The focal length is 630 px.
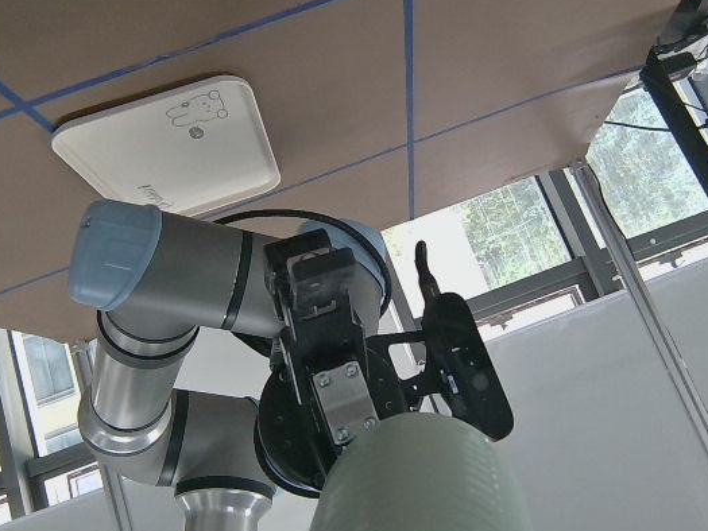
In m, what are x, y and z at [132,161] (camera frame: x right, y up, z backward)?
(-0.270, 0.128, -0.774)

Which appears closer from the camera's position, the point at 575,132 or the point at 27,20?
the point at 27,20

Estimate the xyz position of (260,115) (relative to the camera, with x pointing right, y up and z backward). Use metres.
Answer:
(-0.114, 0.185, -0.774)

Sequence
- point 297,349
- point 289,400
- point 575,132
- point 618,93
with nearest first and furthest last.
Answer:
1. point 297,349
2. point 289,400
3. point 618,93
4. point 575,132

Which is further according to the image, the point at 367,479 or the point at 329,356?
the point at 329,356

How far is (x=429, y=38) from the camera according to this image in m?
0.738

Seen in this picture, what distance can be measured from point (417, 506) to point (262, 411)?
0.226m

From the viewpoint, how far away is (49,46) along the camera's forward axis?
1.826 feet

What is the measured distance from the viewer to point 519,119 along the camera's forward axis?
105.7 centimetres

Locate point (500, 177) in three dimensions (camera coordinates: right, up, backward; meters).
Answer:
(0.309, 0.186, -1.310)

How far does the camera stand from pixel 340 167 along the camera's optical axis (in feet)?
3.277

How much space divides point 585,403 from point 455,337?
5.388ft

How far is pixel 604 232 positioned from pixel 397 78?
730 mm

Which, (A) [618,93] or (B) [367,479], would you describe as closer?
(B) [367,479]

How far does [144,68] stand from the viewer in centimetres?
62.3

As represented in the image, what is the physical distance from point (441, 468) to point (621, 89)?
1.078 meters

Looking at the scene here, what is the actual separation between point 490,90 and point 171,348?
2.072 ft

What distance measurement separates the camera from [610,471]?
1799 millimetres

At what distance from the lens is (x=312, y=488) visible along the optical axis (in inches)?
13.82

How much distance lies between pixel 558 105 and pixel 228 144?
0.576 metres

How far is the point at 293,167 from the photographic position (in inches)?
37.06

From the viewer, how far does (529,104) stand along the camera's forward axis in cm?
101.0

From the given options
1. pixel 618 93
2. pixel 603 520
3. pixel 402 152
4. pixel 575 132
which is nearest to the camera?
pixel 402 152
